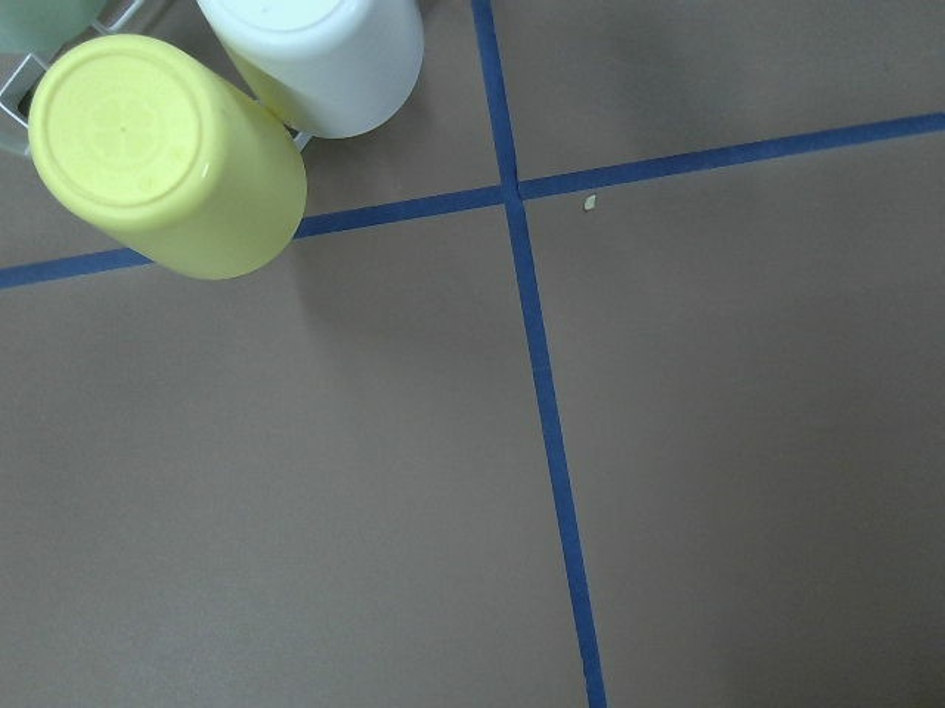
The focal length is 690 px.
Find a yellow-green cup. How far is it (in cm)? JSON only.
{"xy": [163, 155], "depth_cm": 19.8}
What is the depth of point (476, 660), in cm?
37.0
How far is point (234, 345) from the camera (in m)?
0.358
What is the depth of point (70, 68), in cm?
19.4
